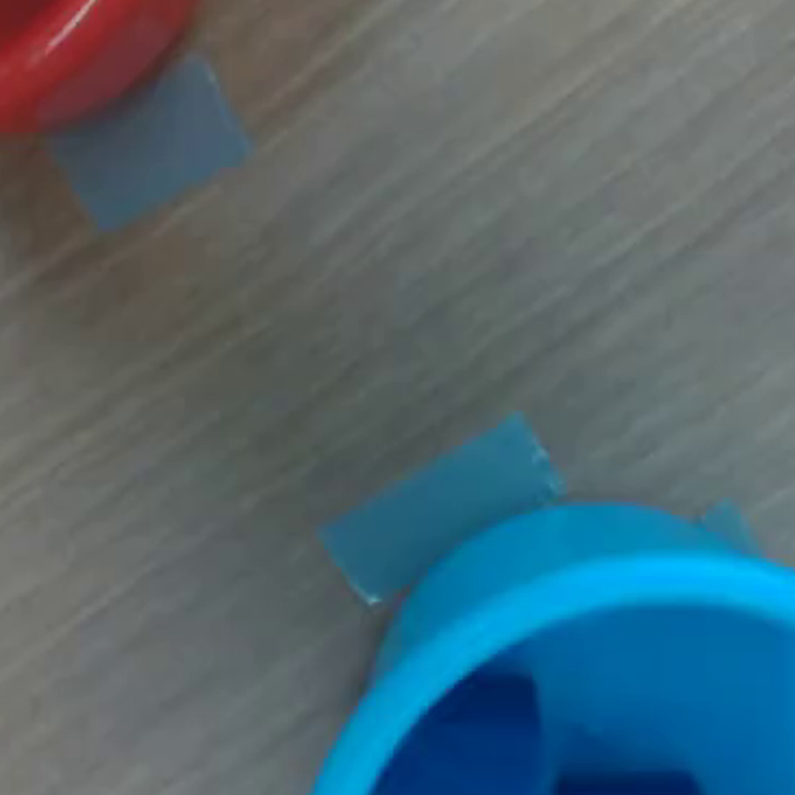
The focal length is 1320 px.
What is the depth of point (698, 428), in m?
0.25
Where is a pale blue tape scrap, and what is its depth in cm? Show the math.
Location: (498, 476)
Edges: (342, 570), (544, 451)
Span in the image = sqrt((544 - 342)^2 + (570 - 451)^2) = 234 px
Real span: about 4.4 cm
Distance = focal length * real span / span in the image = 1320 * 4.4 / 234 = 24.8 cm
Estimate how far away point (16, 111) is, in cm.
16.2
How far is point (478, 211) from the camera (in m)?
0.24
